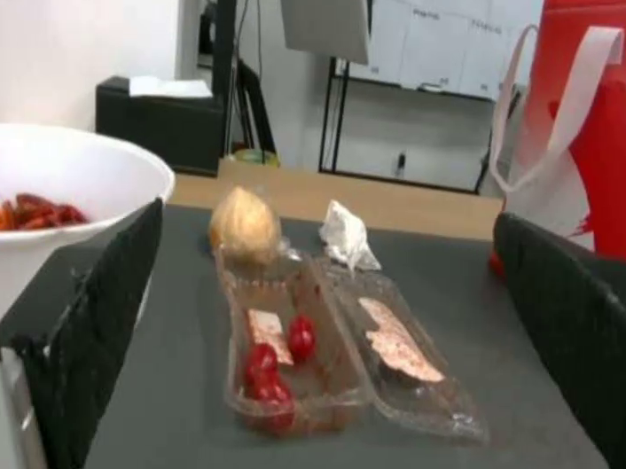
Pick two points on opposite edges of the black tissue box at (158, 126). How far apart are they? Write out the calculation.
Actual size ≈ 19.8 cm
Edge pixels: (96, 112), (221, 141)
Size in the image = √((221 - 96)² + (141 - 112)²) = 128 px
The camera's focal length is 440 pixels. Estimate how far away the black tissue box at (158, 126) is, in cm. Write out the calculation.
Depth = focal length · actual size / size in the image = 440 · 19.8 / 128 = 68.1 cm
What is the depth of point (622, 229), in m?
0.373
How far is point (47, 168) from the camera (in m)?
0.418
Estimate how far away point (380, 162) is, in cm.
363.1
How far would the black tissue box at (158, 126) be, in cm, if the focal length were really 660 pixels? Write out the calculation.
Depth = focal length · actual size / size in the image = 660 · 19.8 / 128 = 102.1 cm
